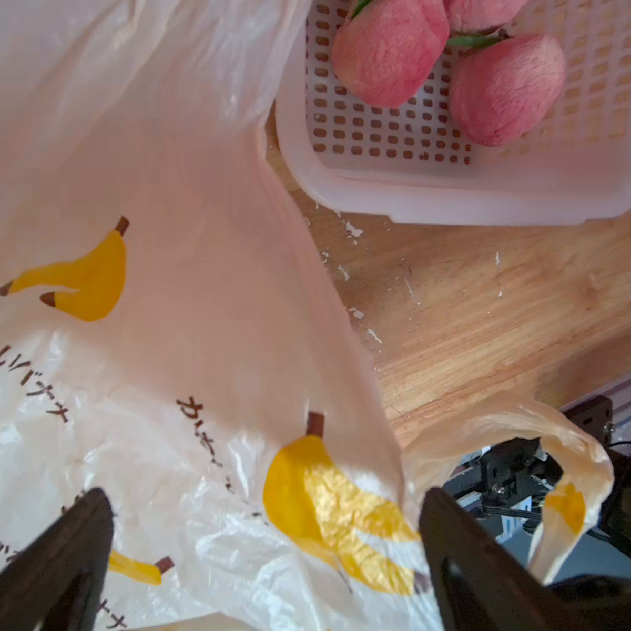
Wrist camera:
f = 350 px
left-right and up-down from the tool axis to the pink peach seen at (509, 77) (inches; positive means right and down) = (+6.4, -4.3)
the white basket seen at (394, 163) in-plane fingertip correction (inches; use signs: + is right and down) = (+4.0, -2.2)
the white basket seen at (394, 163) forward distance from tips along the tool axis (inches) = 9.3
